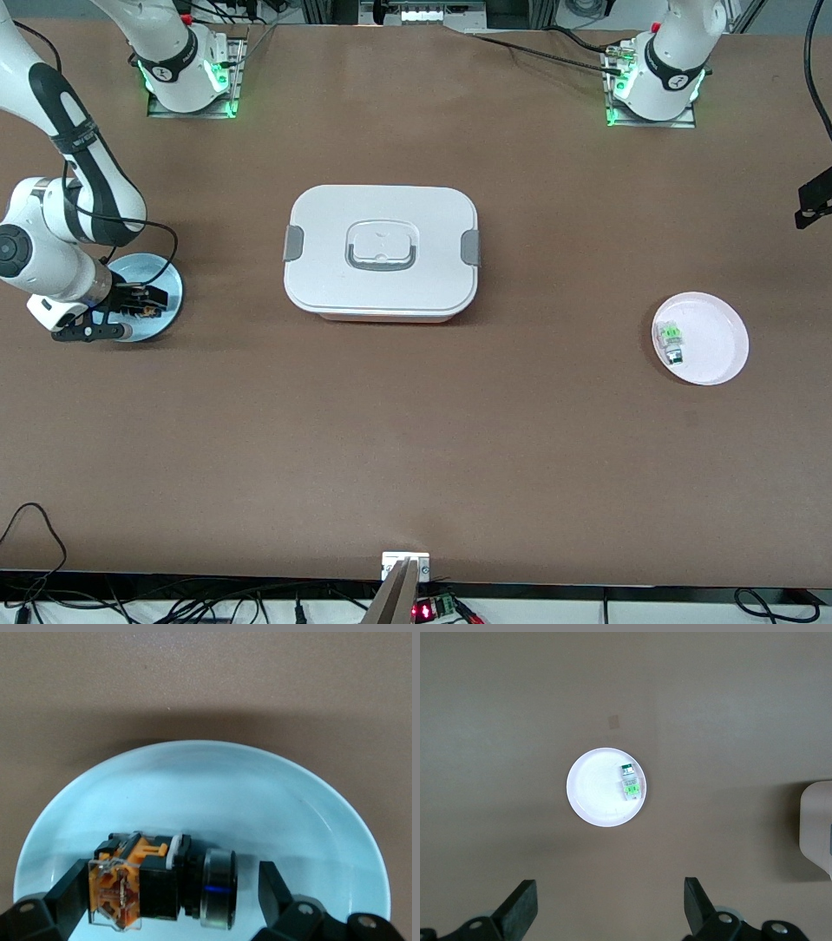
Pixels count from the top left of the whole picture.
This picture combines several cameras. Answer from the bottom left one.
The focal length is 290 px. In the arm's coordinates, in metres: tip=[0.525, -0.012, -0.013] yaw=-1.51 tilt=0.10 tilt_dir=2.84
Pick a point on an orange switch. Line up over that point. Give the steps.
Orange switch: at (132, 881)
Where the gripper would land: (179, 868)
Offset right in the image ≈ -0.017 m
Offset up in the image ≈ 0.017 m (measured in the arm's xy plane; from this camera angle, the point appears below the landing spot)
Image right, in the arm's axes = (cos(yaw), sin(yaw)) = (cos(-1.51), sin(-1.51)) = (0.061, -0.998)
Image up, in the arm's axes = (-sin(yaw), cos(yaw)) = (0.998, 0.061)
Move = offset right * image right + offset up * image up = -0.017 * (0.061, -0.998) + 0.017 * (0.998, 0.061) = (0.016, 0.018) m
Target = tip + move = (0.525, -0.012) + (0.016, 0.018) = (0.541, 0.006) m
Distance to move = sqrt(0.016^2 + 0.018^2) = 0.024 m
Lined up before moving (within 0.02 m)? 0.024 >= 0.02, so no
